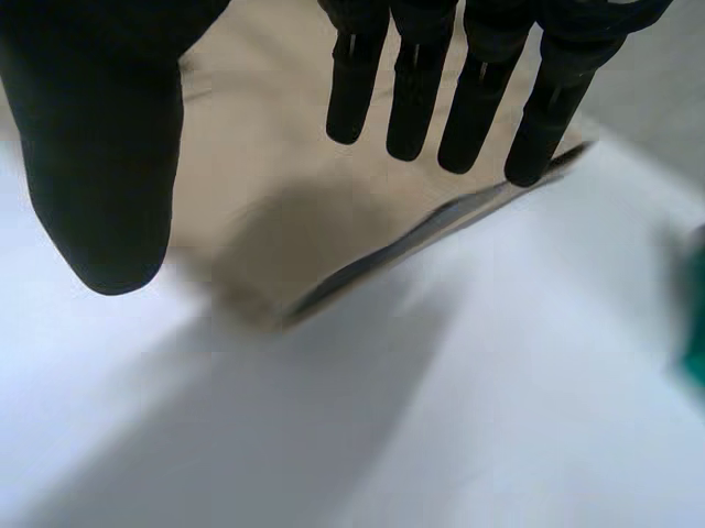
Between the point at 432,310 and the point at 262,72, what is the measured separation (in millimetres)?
221

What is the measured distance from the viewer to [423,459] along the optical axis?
16.8 centimetres

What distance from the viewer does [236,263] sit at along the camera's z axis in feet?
0.65

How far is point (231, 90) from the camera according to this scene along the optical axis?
0.29 metres

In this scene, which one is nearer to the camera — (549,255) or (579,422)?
(579,422)

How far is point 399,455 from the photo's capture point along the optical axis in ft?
0.54

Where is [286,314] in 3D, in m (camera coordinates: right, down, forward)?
(-0.027, 0.024, 0.190)

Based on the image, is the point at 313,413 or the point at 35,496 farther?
the point at 313,413

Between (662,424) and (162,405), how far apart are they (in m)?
0.25

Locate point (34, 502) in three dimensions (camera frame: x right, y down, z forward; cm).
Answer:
(-8.9, 6.8, 12.1)

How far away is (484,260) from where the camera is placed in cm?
26.9

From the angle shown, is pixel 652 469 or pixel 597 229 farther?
pixel 597 229

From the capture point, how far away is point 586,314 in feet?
0.89

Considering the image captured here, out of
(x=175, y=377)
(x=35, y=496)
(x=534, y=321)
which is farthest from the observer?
(x=534, y=321)

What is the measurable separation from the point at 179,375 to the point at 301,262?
0.08 metres

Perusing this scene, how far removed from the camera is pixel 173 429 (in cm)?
14.4

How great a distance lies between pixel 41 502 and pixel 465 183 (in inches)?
11.65

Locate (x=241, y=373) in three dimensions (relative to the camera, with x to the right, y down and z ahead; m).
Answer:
(-0.041, 0.043, 0.165)

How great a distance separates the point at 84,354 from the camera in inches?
5.90

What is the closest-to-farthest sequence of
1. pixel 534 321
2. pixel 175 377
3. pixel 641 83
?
pixel 175 377 → pixel 534 321 → pixel 641 83

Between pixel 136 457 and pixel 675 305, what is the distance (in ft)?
1.19

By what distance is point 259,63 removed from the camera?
1.081 feet

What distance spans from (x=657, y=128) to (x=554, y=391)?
0.52m
